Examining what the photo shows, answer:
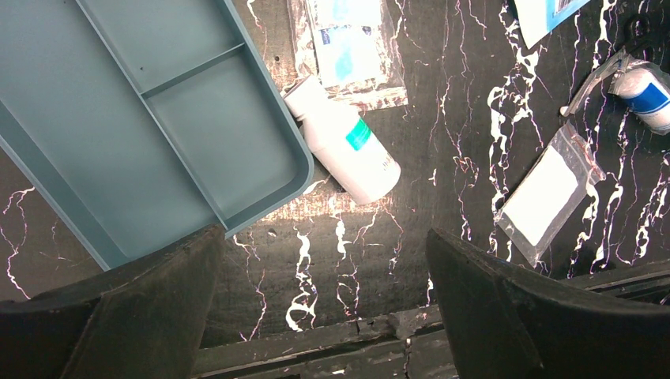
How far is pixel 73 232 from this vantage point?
21.0 cm

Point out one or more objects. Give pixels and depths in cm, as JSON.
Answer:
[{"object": "white bottle", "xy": [348, 141], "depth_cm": 23.7}, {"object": "divided teal tray", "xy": [158, 135], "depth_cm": 23.8}]

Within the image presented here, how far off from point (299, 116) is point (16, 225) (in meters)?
0.200

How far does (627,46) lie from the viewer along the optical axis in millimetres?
365

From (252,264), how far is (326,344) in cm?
11.1

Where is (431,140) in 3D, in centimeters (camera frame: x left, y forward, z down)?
(-9.3, 30.9, -4.7)

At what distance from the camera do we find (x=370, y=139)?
24.5 centimetres

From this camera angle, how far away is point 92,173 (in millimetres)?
229

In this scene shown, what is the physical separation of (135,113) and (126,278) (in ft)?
0.598

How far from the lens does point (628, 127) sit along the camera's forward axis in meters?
0.389

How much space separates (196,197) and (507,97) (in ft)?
0.975

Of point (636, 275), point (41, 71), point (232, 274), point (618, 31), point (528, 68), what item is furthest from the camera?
point (636, 275)

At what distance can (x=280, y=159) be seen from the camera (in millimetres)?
266

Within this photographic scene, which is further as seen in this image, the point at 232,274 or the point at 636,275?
the point at 636,275

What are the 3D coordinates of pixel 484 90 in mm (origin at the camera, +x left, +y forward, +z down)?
(-146, 318, -96)

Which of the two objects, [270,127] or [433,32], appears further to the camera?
[433,32]

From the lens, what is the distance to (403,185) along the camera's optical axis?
0.308 m

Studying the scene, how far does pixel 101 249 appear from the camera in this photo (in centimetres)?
22.1
